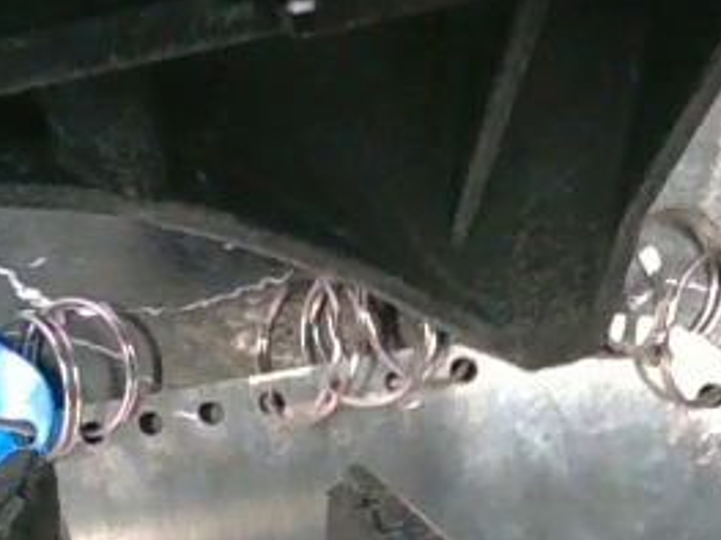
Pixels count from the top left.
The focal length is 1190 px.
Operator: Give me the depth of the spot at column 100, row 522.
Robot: The depth is 19.2 cm.
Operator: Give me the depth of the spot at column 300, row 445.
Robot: The depth is 19.0 cm.
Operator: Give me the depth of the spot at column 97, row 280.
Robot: The depth is 19.4 cm.
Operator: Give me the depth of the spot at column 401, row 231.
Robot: The depth is 13.6 cm.
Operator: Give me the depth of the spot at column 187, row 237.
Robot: The depth is 19.4 cm.
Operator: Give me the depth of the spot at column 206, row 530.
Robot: The depth is 19.0 cm.
